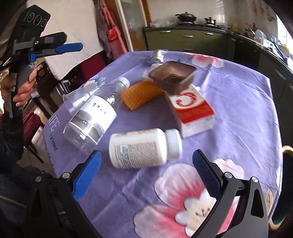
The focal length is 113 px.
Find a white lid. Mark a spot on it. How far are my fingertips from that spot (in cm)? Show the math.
Where the fingertips would meet: at (146, 151), depth ≈ 12.9 cm
White lid: at (174, 144), depth ≈ 11.9 cm
Forward = object depth − fingertip depth = 11.9 − 12.9 = -1.0 cm
Right of the fingertips ≈ 3.0 cm
Down from the fingertips ≈ -1.0 cm
Straight-line distance = √(forward² + right² + down²) = √((-1.0)² + 3.0² + (-1.0)²) = 3.3 cm
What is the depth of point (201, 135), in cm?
15.8
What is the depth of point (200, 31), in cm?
106.8
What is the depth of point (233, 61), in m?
0.994
